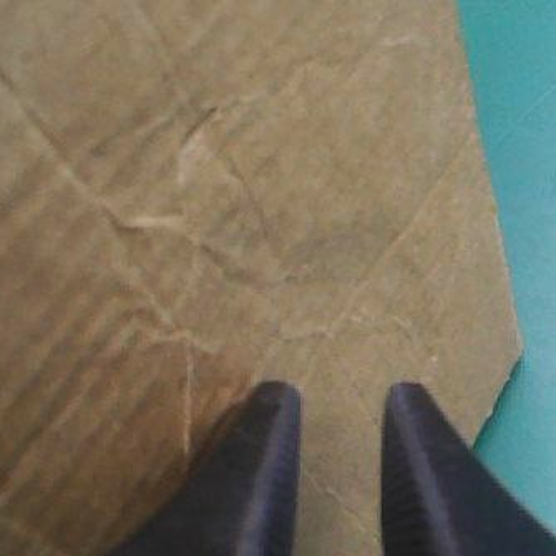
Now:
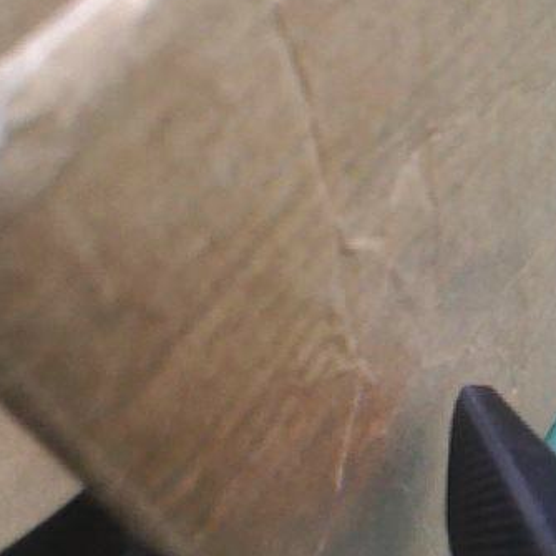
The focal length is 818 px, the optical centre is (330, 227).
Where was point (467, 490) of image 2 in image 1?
on the gripper
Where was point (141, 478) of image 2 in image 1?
on the gripper
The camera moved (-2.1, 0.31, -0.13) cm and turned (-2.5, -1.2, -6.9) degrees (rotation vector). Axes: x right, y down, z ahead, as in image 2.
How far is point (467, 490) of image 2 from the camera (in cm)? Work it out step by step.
Same point in image 1: it moves with the camera, so can't triangulate
Depth ≈ 10.6 cm
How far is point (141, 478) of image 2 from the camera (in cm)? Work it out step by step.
Same point in image 1: it moves with the camera, so can't triangulate
Depth ≈ 7.3 cm
